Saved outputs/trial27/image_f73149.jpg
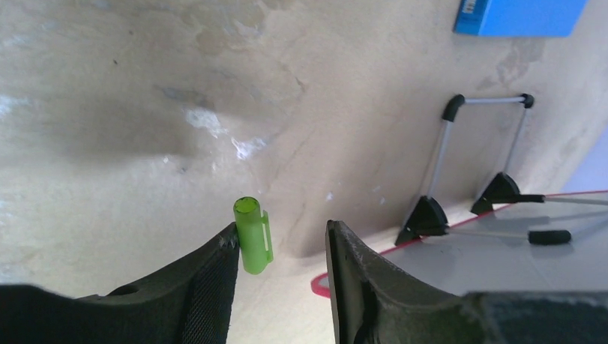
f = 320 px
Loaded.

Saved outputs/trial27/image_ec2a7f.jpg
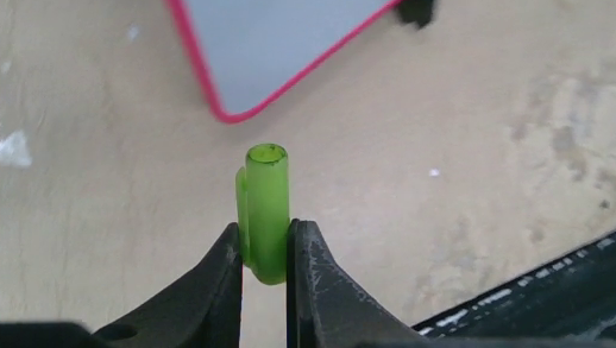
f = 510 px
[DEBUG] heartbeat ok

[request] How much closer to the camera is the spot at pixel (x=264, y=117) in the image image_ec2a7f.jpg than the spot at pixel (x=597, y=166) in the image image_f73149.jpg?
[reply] 39.1cm
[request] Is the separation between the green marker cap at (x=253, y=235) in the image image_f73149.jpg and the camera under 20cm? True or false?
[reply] True
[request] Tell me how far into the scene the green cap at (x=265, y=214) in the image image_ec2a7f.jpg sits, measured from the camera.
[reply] 13.5cm
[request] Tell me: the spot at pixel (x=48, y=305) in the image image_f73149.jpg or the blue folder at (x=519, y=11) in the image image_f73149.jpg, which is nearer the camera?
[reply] The spot at pixel (x=48, y=305) in the image image_f73149.jpg
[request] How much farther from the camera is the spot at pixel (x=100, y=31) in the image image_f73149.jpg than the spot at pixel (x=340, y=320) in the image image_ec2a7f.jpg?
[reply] 4.3cm
